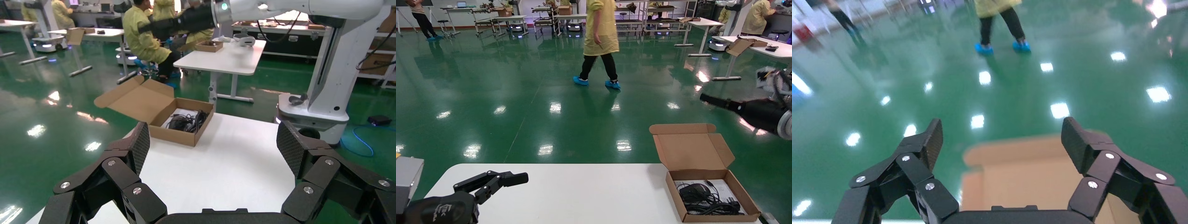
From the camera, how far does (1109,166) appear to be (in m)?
0.09

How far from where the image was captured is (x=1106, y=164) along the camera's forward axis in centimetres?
9.4
